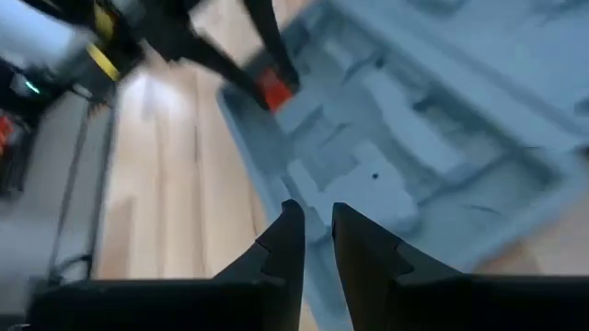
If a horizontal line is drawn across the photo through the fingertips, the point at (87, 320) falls below it.
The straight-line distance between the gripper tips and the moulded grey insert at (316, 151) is 8 centimetres.
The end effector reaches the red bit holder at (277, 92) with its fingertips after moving 2 centimetres to the left, 3 centimetres up and 13 centimetres forward.
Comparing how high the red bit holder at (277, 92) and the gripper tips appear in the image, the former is higher.
